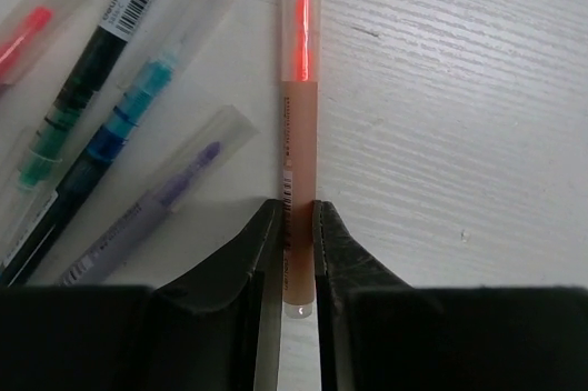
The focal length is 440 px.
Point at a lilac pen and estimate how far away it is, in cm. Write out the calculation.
Location: (228, 132)
Edge pixels: (144, 193), (167, 217)
Size in pixels = sqrt((167 - 144)^2 + (217 - 193)^2) = 33 px
Real size ≈ 1.1 cm
Distance = focal length * real size / size in pixels = 440 * 1.1 / 33 = 14.7 cm
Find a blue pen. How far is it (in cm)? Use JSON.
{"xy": [200, 13], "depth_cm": 13.9}
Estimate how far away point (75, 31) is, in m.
0.135
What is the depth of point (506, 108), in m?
0.155
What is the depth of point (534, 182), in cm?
16.1
